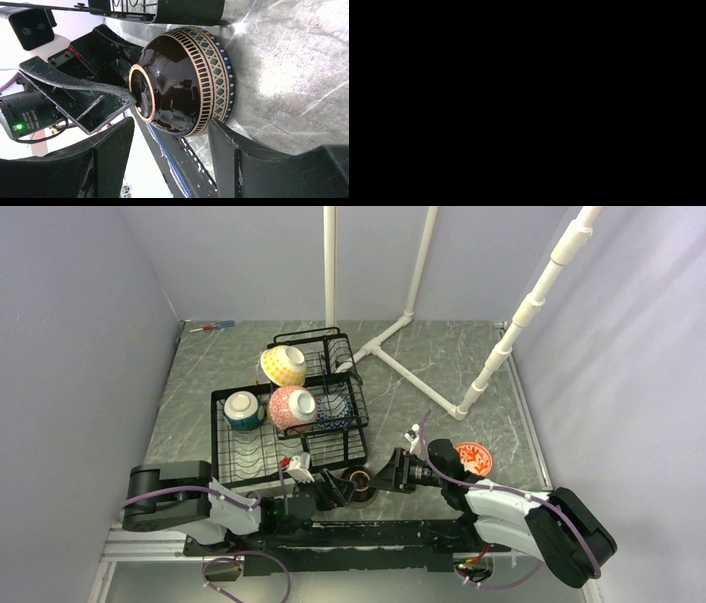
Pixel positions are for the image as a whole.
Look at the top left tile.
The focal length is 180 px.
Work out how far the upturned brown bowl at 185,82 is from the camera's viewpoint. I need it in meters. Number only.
0.134

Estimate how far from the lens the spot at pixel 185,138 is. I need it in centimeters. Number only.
24.2

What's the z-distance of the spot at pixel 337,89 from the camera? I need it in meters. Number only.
0.090

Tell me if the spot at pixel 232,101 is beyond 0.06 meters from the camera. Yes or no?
yes

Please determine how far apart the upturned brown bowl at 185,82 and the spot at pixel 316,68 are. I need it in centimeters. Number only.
8.0

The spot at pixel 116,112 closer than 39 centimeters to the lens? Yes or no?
yes

